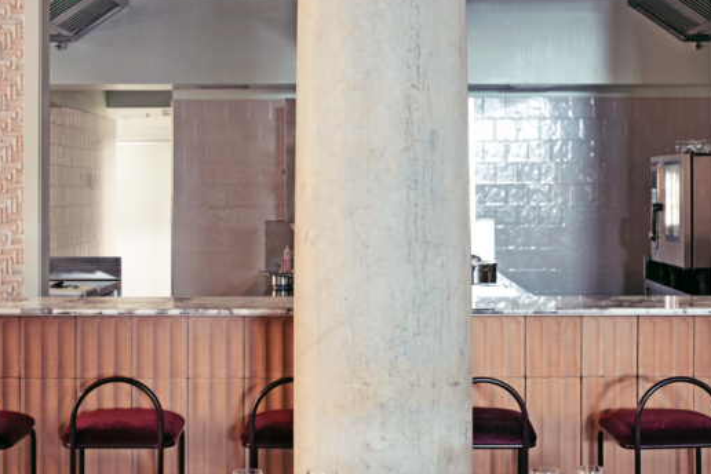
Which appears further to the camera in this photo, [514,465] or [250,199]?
[250,199]

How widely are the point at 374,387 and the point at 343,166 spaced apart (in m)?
0.62

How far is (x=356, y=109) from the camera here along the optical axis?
115 inches

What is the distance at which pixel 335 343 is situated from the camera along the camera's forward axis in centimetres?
299

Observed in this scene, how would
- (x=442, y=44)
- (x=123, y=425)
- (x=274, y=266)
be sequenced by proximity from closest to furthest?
(x=442, y=44) → (x=123, y=425) → (x=274, y=266)

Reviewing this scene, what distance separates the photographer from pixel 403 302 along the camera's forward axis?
2942 mm

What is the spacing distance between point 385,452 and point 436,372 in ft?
0.85

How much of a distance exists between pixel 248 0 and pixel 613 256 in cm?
338

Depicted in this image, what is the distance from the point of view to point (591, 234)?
8.26 m

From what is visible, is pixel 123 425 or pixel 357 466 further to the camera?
pixel 123 425

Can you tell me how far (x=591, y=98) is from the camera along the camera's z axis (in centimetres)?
822

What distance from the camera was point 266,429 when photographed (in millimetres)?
3667

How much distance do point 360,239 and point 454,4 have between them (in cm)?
70

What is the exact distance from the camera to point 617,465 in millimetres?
4014

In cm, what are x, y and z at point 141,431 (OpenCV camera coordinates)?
(-71, 65, 357)

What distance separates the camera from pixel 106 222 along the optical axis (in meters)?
9.46

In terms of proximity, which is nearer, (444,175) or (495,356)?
(444,175)

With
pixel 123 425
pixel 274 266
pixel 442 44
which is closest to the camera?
pixel 442 44

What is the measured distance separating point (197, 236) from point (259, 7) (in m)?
1.75

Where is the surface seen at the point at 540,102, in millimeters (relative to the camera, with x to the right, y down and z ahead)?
(1426, -1033, 8232)

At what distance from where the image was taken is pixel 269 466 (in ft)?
13.0

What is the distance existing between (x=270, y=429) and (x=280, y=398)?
14.5 inches

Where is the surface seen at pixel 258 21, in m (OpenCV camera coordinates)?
(-0.71, -1.59, 7.92)
